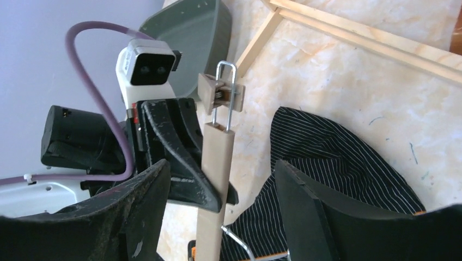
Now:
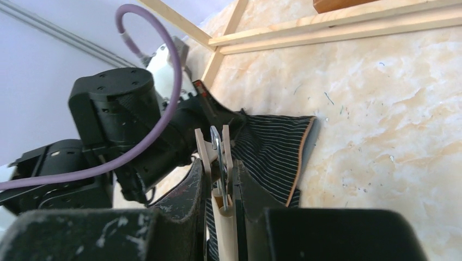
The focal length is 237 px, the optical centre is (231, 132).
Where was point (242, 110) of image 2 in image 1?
[298, 112]
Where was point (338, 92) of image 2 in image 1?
[428, 152]
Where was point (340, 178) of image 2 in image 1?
hidden
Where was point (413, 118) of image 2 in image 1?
out of view
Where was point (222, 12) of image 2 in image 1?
out of view
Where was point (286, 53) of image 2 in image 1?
[373, 61]
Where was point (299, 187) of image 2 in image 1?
hidden
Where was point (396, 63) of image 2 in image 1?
out of view
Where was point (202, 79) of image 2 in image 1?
[251, 45]
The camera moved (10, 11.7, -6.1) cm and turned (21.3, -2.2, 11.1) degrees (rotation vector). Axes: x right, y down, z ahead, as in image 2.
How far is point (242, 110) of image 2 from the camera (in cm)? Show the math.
In image 1: (298, 112)
Lens distortion: small
With the camera's turn undone = (298, 112) rotated by (-21.3, 2.2, -11.1) degrees = (314, 187)
Parallax in y = 187 - 110 = 77 px
Pixels from centre = 187 - 132 = 55 px
Depth = (focal length · move down - pixels from centre · move ahead) / parallax = (237 · 11.7 - 55 · (-6.1)) / 77 = (2772.9 - (-335.5)) / 77 = 3108.4 / 77 = 40.4 cm
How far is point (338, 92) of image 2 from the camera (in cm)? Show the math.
In image 1: (428, 152)
Lens distortion: small
With the camera's turn undone = (428, 152) rotated by (-21.3, 2.2, -11.1) degrees = (469, 204)
Parallax in x = 469 - 338 = 131 px
Pixels from centre = 469 - 231 = 238 px
Depth = (focal length · move right - pixels from centre · move ahead) / parallax = (237 · 10 - 238 · (-6.1)) / 131 = (2370 - (-1451.8)) / 131 = 3821.8 / 131 = 29.2 cm
